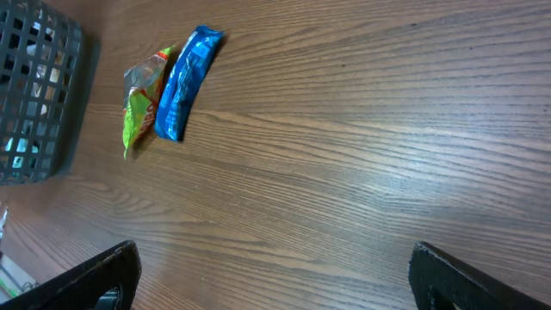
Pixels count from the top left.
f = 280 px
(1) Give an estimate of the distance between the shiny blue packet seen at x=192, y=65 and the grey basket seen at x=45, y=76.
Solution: 32.4 cm
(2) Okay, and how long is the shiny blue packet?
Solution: 18.8 cm
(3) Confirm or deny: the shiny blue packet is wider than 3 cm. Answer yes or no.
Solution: Yes
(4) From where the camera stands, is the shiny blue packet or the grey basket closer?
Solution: The shiny blue packet
